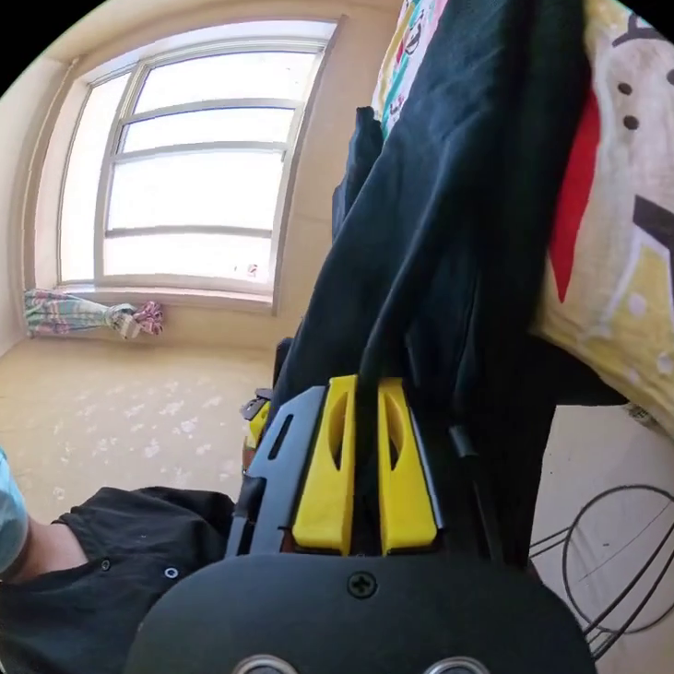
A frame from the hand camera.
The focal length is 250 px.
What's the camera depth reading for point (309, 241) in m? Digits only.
1.67
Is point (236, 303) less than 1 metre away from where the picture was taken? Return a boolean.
False
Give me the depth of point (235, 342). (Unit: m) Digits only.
1.92
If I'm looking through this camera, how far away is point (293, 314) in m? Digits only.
1.85
